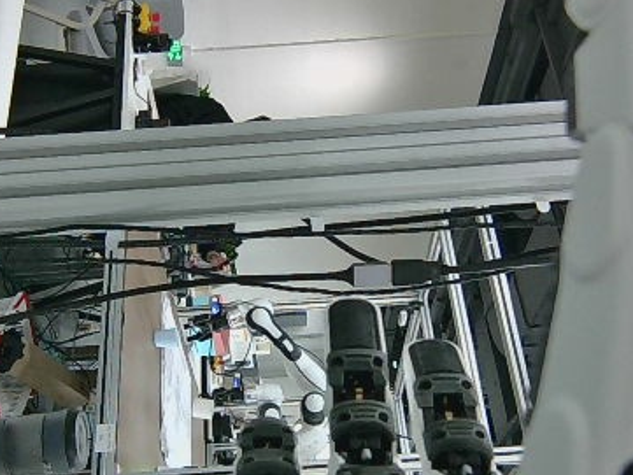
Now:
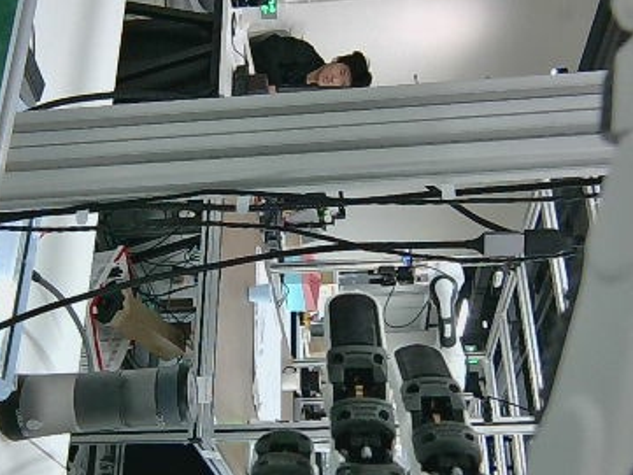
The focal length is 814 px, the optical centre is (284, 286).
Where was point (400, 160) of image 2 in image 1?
[269, 193]
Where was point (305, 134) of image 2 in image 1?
[174, 168]
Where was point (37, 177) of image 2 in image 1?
out of view
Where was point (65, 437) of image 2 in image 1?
out of view
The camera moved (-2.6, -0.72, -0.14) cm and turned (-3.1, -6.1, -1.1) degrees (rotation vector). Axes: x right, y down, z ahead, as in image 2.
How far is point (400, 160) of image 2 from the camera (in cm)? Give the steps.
In image 1: (269, 193)
Lens distortion: small
Without the rotation = (269, 193) rotated by (3.1, 6.1, 1.1) degrees = (358, 148)
Shift in x = 358 - 400 = -42 px
Pixels from centre = 358 - 284 = 74 px
Depth = (focal length · move right - pixels from centre · move ahead) / shift = (814 · (-2.6) - 74 · (-0.14)) / (-42) = (-2116.4 - (-10.36)) / (-42) = -2106.04 / (-42) = 50.1 cm
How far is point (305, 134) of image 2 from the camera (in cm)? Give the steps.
In image 1: (174, 168)
Lens distortion: small
Without the rotation = (174, 168) rotated by (3.1, 6.1, 1.1) degrees = (263, 123)
Shift in x = 263 - 305 = -42 px
Pixels from centre = 263 - 284 = -21 px
Depth = (focal length · move right - pixels from centre · move ahead) / shift = (814 · (-2.6) - (-21) · (-0.14)) / (-42) = (-2116.4 - 2.94) / (-42) = -2119.34 / (-42) = 50.5 cm
